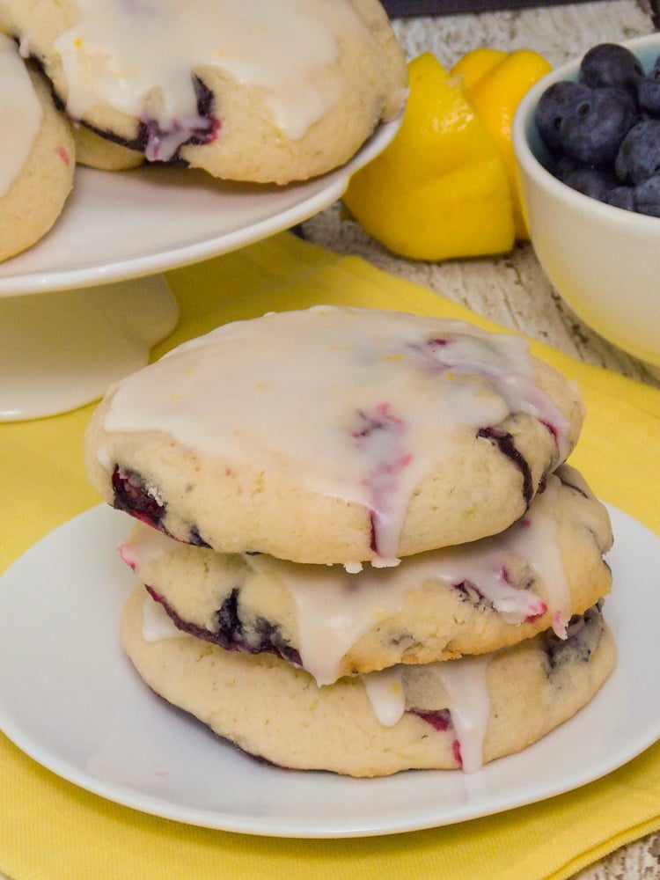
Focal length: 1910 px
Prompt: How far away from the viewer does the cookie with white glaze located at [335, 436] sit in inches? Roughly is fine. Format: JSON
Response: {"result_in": 12}

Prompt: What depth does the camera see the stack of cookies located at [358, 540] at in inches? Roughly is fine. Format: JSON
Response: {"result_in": 11}

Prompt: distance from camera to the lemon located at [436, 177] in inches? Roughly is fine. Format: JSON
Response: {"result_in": 19}

